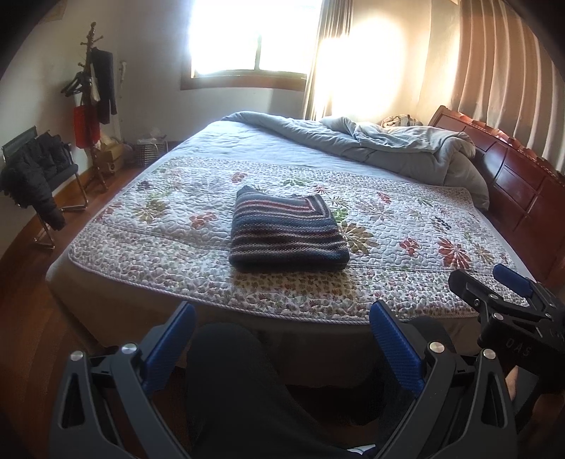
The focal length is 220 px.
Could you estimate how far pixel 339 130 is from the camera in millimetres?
1352

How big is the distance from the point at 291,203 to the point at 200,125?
2091mm

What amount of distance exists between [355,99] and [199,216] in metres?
2.163

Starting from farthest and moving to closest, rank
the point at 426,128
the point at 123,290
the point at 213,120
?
the point at 213,120 > the point at 426,128 > the point at 123,290

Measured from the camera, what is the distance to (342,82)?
167.6 centimetres

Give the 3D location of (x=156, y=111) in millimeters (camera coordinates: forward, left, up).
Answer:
(1857, 1449, 1494)

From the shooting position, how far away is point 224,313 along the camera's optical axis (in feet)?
1.127

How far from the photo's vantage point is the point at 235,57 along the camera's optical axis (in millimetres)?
1649

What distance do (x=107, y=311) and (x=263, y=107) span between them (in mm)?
2240

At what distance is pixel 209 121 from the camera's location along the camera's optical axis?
6.580 feet

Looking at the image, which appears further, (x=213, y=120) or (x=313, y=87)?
(x=213, y=120)

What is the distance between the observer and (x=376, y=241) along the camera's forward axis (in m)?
0.536

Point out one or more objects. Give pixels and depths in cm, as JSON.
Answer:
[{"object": "striped knit garment", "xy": [288, 232], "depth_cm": 45.0}]

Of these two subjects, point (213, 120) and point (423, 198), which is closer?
point (423, 198)

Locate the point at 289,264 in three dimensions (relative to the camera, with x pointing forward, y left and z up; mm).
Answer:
(427, -15, -47)

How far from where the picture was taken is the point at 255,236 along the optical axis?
426 mm

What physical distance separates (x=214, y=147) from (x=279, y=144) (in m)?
0.397

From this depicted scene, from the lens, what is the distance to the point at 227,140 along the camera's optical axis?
118.1 centimetres
